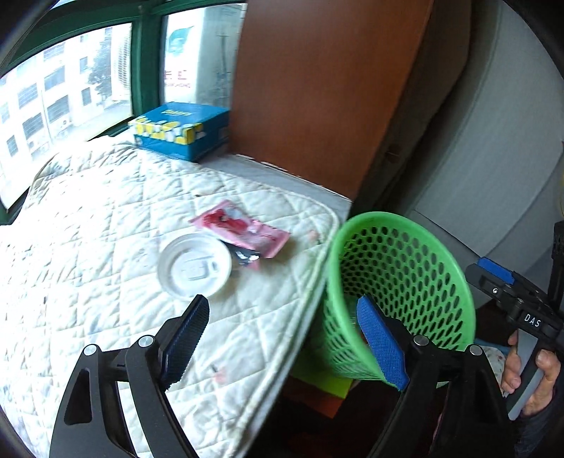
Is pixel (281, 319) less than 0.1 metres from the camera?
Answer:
No
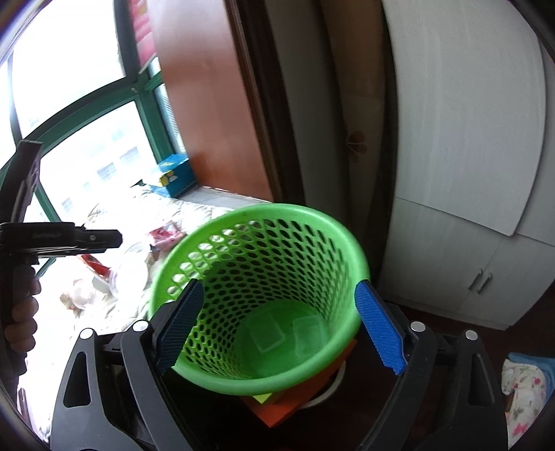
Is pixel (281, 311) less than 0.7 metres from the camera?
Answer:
Yes
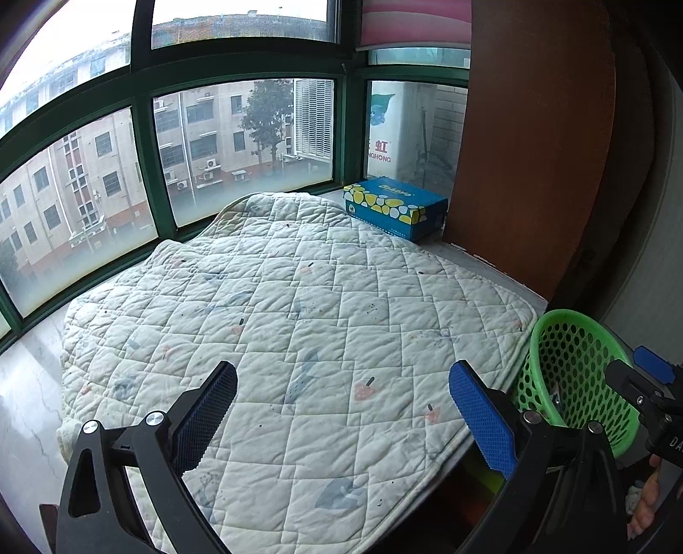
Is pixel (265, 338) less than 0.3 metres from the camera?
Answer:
No
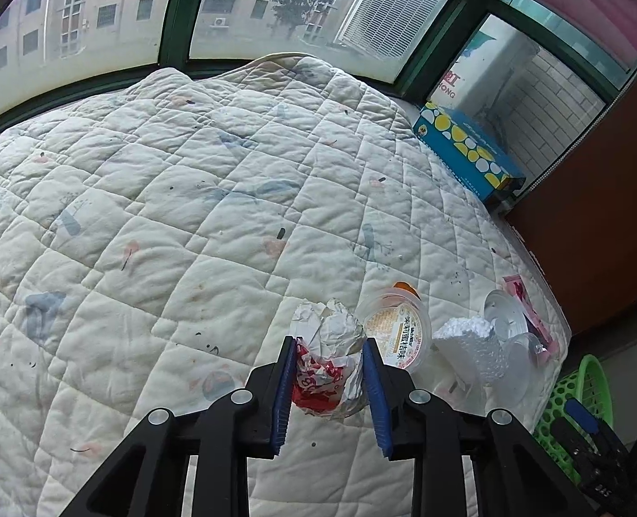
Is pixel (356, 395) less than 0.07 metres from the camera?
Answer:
No
